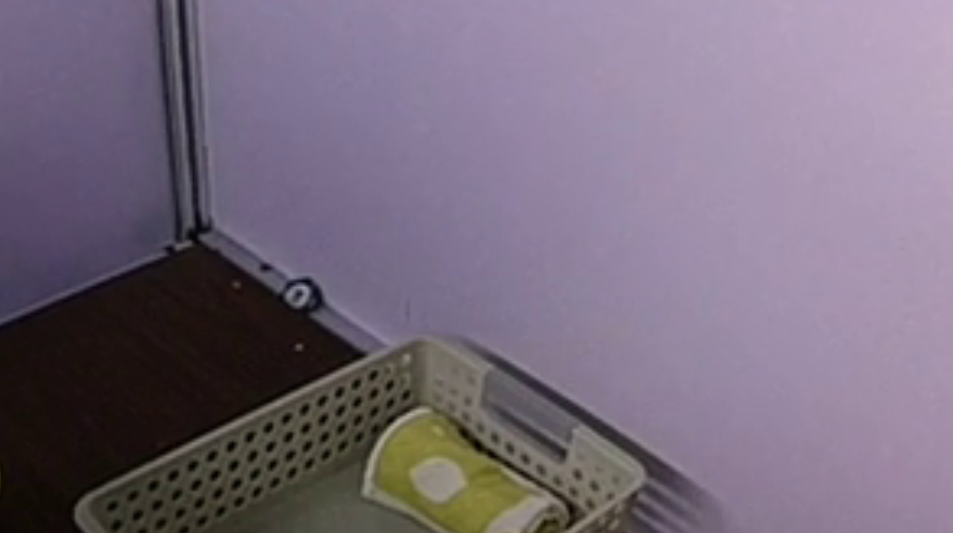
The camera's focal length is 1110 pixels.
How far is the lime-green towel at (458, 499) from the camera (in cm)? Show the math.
Actual size: about 5.9 cm
Endpoints: (438, 530), (489, 455)
Size in the image = sqrt((489 - 438)^2 + (530 - 455)^2) = 91 px
Depth = focal length * actual size / size in the image = 1110 * 5.9 / 91 = 72.0 cm
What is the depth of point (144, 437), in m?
0.808
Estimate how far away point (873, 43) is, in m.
0.510
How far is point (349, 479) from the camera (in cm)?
77.3
